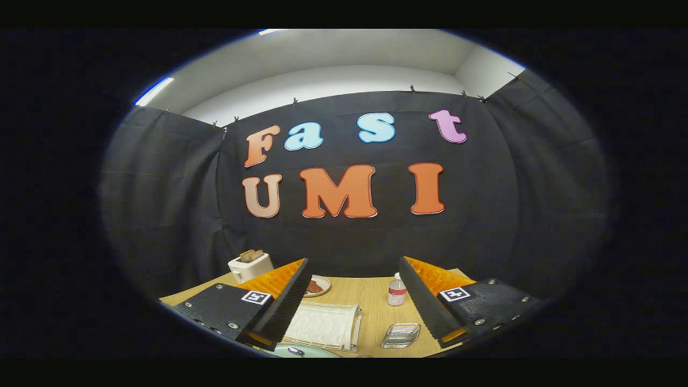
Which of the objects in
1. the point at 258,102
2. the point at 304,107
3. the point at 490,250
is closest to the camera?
the point at 490,250

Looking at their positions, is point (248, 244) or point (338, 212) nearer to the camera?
point (338, 212)

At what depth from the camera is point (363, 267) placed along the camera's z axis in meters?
0.749

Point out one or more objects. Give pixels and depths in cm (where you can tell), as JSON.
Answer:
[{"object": "pale green plate", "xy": [306, 352]}, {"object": "small dish", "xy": [317, 286], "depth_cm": 66.1}, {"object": "desk", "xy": [371, 298], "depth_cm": 58.3}, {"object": "small bottle", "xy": [397, 290], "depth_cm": 42.7}, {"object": "white toaster", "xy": [250, 266], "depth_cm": 55.6}, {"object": "white dish rack", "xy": [325, 325], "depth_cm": 39.7}]

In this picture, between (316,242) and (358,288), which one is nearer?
(358,288)

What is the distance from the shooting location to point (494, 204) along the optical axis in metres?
0.615

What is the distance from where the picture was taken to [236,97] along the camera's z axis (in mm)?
969

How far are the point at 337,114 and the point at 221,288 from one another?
0.864 meters

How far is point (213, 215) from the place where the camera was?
84.3 cm

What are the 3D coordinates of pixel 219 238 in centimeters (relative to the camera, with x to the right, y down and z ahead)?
(-79.0, 26.5, 84.3)

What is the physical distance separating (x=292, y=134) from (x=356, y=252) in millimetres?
723

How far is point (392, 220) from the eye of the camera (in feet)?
2.363

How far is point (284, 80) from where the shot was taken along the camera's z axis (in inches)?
35.72

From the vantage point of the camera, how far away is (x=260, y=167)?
846 millimetres

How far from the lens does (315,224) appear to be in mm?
792

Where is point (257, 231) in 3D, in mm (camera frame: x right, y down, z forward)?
(-509, 200, 872)

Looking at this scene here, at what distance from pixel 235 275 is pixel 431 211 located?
2.762 feet

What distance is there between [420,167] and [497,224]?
50.0cm
